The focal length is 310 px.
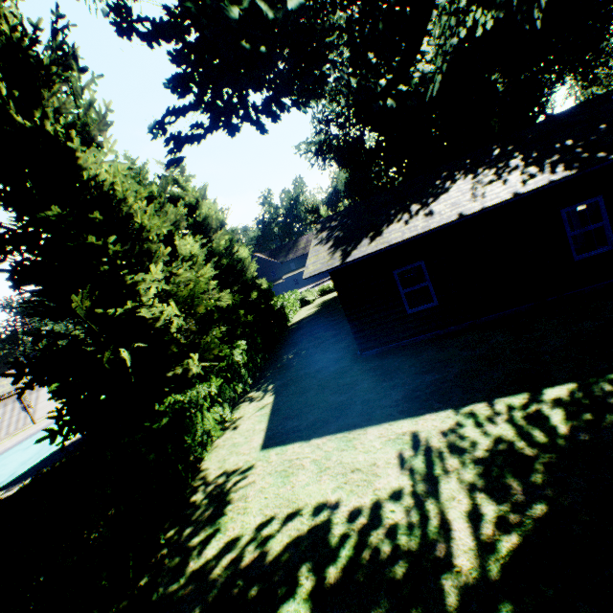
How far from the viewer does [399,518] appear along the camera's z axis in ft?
14.7

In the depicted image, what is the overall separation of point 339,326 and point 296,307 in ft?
41.7

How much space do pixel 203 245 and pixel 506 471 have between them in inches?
781

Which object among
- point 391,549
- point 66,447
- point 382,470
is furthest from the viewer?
point 66,447

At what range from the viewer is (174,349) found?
9461mm

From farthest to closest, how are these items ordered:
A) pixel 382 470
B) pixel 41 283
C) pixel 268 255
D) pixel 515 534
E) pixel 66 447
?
1. pixel 268 255
2. pixel 66 447
3. pixel 41 283
4. pixel 382 470
5. pixel 515 534

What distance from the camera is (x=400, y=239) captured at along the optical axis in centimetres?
898

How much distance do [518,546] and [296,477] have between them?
3890 millimetres

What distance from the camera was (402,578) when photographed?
3.70m

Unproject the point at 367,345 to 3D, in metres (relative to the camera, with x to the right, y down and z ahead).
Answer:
(2.23, 1.42, 11.26)

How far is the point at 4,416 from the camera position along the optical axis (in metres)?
27.7

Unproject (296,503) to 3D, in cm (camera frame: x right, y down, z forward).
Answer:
(-18, 359, 559)

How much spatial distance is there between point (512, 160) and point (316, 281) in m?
57.9

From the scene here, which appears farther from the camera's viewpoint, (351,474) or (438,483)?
(351,474)

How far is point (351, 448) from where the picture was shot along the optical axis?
6.49 metres

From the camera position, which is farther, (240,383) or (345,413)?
(240,383)

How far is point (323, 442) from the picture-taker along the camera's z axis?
280 inches

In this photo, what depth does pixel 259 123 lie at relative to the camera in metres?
9.01

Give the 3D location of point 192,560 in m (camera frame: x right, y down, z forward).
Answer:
(-1.96, 4.35, 5.25)

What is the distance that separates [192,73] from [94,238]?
5.26m

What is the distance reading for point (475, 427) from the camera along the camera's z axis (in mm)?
5676

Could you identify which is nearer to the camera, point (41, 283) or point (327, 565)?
point (327, 565)

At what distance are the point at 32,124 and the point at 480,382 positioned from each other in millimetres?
14241
